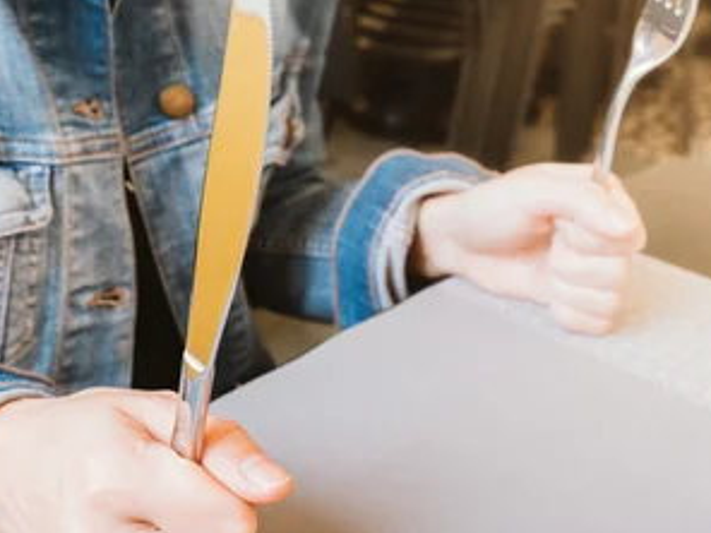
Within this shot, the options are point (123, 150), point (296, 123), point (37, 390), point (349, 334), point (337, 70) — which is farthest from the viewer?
point (337, 70)

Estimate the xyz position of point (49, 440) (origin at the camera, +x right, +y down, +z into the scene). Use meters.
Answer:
(-0.13, 0.07, 0.43)

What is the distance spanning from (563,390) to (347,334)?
13 centimetres

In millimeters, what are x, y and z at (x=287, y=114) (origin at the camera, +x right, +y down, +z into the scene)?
(-55, -122, 862)

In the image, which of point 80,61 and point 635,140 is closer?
point 80,61

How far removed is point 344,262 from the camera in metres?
0.80

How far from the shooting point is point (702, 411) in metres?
0.57

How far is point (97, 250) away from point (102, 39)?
0.14 m

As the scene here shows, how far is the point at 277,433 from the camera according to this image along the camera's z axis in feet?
1.75

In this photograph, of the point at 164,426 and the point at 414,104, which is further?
the point at 414,104

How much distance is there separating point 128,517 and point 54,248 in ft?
1.05

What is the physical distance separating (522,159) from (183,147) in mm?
2001

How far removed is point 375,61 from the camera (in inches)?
104

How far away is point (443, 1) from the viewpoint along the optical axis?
2.28 meters

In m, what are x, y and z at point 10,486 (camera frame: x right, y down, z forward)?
(-0.14, 0.09, 0.44)

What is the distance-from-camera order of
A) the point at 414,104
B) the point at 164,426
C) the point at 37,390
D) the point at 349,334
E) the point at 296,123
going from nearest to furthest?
the point at 164,426, the point at 37,390, the point at 349,334, the point at 296,123, the point at 414,104

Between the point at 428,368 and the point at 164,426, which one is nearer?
the point at 164,426

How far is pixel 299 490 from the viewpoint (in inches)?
19.5

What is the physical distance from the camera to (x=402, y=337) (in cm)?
63

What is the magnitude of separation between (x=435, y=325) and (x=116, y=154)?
0.81ft

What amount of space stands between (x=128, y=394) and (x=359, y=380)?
165 mm

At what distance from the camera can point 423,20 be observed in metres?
2.33

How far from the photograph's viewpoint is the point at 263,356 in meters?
0.92
